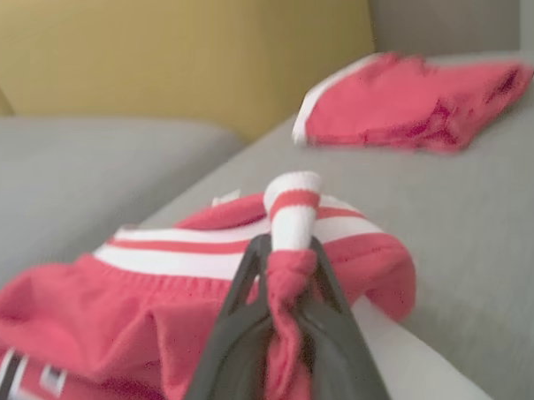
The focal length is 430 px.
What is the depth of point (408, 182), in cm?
29.4
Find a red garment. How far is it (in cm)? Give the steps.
Position in the image: (396, 101)
Edges: (306, 96), (506, 107)
Apparent size = √((506 - 306)² + (107 - 96)²) = 200 px
Physical size ≈ 16.7 cm
Distance from the camera = focal length × physical size / apparent size = 430 × 16.7 / 200 = 35.9 cm
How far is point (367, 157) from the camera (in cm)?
34.2
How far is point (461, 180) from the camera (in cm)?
28.1
